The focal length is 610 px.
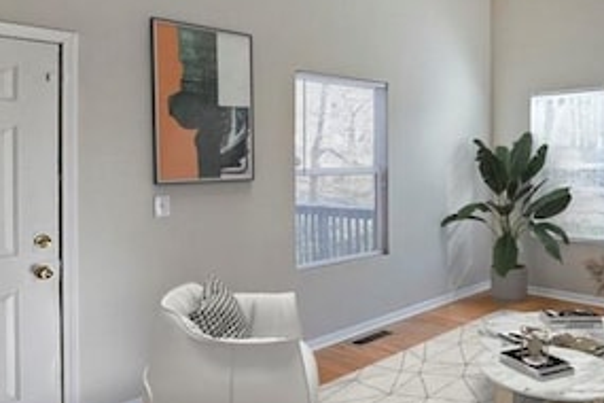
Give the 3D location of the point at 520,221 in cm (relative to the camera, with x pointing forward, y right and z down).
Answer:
(567, 214, 20)

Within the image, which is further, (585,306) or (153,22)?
(585,306)

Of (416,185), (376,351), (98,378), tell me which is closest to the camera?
(98,378)

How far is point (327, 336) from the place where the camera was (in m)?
4.64

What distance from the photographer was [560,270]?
5.58 meters

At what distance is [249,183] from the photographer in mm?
4144

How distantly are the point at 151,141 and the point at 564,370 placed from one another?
99.7 inches

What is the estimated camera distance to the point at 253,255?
165 inches

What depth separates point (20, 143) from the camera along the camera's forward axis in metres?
3.27

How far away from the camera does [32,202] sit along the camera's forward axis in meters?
3.32

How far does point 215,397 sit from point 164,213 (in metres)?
1.28

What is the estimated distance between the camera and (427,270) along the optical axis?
5403 millimetres

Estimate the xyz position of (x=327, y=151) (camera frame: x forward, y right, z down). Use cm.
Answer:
(475, 22, -39)

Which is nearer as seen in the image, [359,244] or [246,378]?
[246,378]

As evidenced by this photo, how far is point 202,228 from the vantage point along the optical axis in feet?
12.9

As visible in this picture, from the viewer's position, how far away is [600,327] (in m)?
3.31

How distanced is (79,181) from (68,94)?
45 cm

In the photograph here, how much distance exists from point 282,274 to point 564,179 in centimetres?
298

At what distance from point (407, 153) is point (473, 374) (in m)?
2.04

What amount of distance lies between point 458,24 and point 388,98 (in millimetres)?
1256

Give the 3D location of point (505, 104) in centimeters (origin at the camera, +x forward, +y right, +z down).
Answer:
(589, 208, -98)

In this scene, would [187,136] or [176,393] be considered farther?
[187,136]

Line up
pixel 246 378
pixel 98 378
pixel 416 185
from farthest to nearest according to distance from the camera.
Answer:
pixel 416 185 → pixel 98 378 → pixel 246 378
